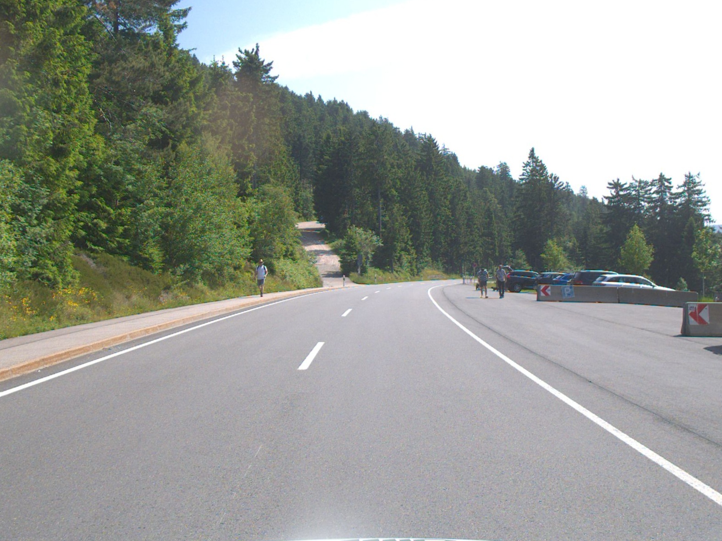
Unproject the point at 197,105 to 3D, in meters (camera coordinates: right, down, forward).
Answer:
(-9.62, -9.27, 43.52)

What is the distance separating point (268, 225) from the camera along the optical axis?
53620mm

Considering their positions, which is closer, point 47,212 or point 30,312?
point 30,312

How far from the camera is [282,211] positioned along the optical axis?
175 feet

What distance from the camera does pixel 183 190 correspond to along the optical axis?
3313 centimetres

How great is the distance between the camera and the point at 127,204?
3055 centimetres

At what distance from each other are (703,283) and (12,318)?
37976 mm

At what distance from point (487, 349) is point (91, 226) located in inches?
782

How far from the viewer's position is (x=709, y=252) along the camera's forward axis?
42.4 metres

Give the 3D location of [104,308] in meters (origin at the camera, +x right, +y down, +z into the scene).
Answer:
(-8.22, 1.16, 23.72)

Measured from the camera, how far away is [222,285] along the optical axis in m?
38.4

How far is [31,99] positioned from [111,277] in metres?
8.45

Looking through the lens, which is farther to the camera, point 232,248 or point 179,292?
point 232,248

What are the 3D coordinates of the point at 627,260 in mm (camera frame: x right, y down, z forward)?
(18147, -615, 50619)

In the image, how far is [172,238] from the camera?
1316 inches

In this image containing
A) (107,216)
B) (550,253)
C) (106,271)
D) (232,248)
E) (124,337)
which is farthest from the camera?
(550,253)

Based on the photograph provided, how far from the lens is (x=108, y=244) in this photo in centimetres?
2925

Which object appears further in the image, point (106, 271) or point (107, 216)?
point (107, 216)

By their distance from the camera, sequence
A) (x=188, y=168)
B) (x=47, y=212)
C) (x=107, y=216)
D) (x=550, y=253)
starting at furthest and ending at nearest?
1. (x=550, y=253)
2. (x=188, y=168)
3. (x=107, y=216)
4. (x=47, y=212)

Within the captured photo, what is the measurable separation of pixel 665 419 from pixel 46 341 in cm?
1135

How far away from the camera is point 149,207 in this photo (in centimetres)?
3117

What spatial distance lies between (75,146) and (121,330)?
1034 centimetres

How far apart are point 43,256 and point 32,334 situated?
6.49 m
